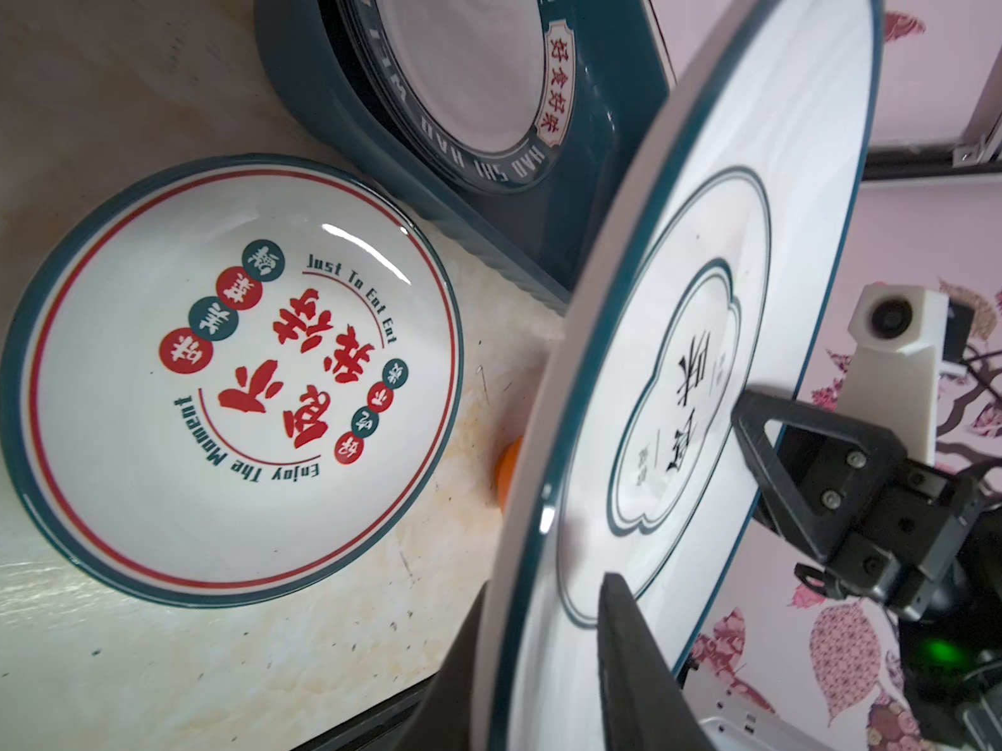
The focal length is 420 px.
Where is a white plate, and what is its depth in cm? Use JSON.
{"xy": [234, 367], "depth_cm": 19.8}
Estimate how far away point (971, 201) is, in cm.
69.0
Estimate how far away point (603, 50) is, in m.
0.387
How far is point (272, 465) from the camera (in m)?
0.217
